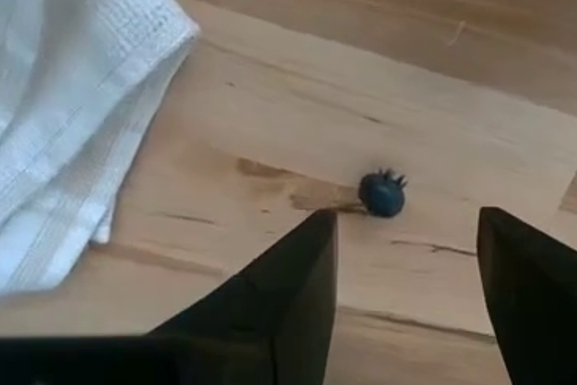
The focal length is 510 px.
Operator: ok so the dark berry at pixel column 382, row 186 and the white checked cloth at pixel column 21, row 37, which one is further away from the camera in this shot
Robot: the dark berry
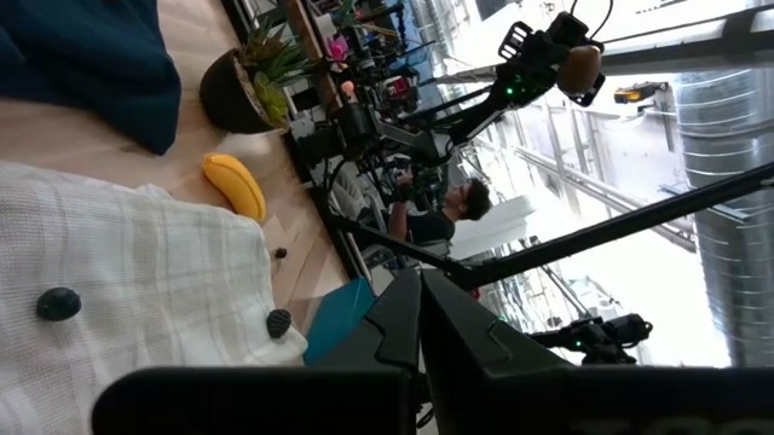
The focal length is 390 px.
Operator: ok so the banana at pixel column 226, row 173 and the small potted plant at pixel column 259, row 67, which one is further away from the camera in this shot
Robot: the small potted plant
